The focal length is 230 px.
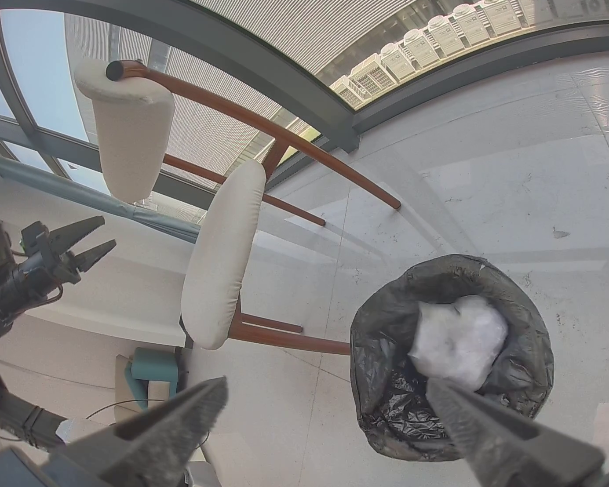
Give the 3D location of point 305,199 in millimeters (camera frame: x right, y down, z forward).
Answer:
(2, -198, 1035)

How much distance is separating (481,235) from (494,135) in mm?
252

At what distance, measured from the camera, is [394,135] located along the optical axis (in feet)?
2.251

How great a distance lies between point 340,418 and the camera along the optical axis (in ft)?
1.655

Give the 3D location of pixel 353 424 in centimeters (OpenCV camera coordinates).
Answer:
(11.8, 46.2, 46.5)

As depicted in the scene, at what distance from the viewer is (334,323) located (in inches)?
25.36

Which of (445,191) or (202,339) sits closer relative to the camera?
(202,339)

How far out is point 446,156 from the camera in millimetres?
498

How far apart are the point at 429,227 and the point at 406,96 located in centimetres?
46.5

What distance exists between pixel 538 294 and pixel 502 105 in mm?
457

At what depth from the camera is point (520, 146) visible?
1.123 feet

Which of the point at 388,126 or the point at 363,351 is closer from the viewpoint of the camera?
the point at 363,351

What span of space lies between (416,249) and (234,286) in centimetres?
40.9

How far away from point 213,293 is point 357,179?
38.1 centimetres

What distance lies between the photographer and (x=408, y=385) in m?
0.246

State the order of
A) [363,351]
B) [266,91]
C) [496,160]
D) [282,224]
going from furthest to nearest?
[282,224], [266,91], [496,160], [363,351]

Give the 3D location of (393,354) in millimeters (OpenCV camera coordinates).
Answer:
(116, 144, 263)

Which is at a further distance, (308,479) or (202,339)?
(308,479)

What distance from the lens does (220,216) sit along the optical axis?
1.251ft

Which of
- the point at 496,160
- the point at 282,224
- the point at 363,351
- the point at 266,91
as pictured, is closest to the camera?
the point at 363,351

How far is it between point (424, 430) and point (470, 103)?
0.730 metres

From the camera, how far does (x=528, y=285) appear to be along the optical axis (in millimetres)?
278

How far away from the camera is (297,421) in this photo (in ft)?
2.080
